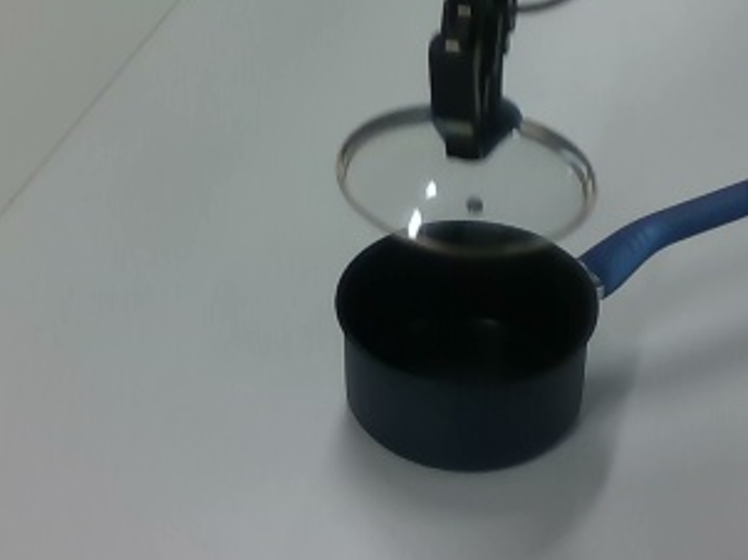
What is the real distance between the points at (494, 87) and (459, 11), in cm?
11.2
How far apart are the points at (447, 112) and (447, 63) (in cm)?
4.0
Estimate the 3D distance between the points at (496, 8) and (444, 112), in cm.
6.8
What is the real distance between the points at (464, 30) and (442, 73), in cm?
2.7
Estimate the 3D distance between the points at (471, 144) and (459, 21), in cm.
9.3
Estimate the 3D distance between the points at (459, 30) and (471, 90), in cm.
3.6
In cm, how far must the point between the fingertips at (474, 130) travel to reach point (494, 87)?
3.3
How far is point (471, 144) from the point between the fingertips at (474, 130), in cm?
3.7
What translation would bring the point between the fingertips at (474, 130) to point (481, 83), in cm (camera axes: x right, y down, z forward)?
-0.5, -2.5, -6.3
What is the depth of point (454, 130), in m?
0.926
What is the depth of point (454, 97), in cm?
90.4
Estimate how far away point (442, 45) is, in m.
0.865
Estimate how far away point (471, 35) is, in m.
0.889
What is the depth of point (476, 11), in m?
0.876
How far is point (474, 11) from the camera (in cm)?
87.6
